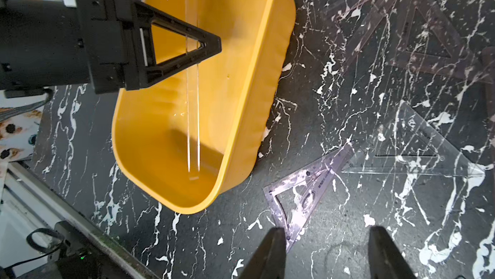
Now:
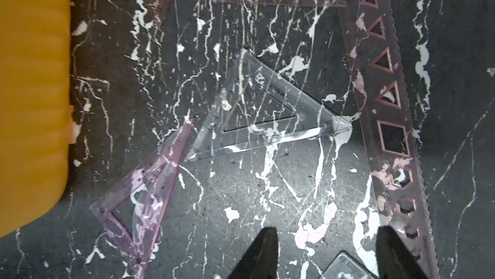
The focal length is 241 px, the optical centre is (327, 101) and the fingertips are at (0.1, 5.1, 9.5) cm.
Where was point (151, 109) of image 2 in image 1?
[323, 129]
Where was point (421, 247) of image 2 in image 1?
out of view
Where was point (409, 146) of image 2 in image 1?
out of view
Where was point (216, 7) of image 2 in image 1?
[386, 68]
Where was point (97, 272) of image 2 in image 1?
[254, 238]
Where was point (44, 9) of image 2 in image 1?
[277, 54]
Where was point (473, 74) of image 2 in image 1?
out of view
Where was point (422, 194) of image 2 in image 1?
out of view
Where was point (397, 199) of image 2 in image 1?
out of view
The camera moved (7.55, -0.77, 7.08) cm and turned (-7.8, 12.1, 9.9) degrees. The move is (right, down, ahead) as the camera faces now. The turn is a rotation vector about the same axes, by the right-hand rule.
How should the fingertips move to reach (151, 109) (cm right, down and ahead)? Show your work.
In image 1: (323, 129)
Lens distortion: small
Corrected for the turn = (323, 129) rotated by (7.8, -12.1, -9.9) degrees = (274, 101)
Disparity in x = 274 - 151 = 123 px
Pixels from centre = 274 - 327 = -53 px
Depth = (focal length · move right - pixels from centre · move ahead) / disparity = (241 · 7.55 - (-53) · 7.08) / 123 = (1819.55 - (-375.24)) / 123 = 2194.79 / 123 = 17.8 cm
Right of the camera = (x - centre x) · depth / focal length = (151 - 327) · 17.8 / 241 = -13.0 cm
Down from the camera = (y - centre y) · depth / focal length = (109 - 101) · 17.8 / 241 = 0.6 cm
From the fingertips = (right, down, depth) - fingertips = (-13.0, 0.6, 17.8) - (0.1, 5.1, 9.5) = (-13.1, -4.5, 8.3) cm
Between the fingers? no
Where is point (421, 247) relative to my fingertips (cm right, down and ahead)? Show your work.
In image 1: out of view, so can't triangulate
Depth by eye ≈ 15.8 cm
Right of the camera ≈ 6.2 cm
Down from the camera ≈ 9.0 cm
From the fingertips = (right, down, depth) - fingertips = (6.2, 9.0, 15.8) - (0.1, 5.1, 9.5) = (6.1, 3.9, 6.3) cm
Between the fingers? no
